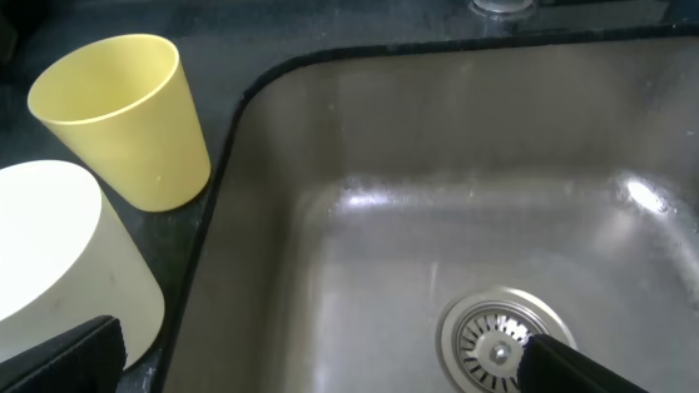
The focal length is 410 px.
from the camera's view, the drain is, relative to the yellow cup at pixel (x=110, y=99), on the right.
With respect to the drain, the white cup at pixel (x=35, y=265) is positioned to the left in the frame.
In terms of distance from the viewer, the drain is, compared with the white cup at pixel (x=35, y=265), farther.
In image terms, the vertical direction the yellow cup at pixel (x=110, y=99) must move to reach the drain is down.
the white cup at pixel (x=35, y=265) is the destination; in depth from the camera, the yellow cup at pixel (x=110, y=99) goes closer
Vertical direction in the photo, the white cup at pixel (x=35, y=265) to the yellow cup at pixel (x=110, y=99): up.
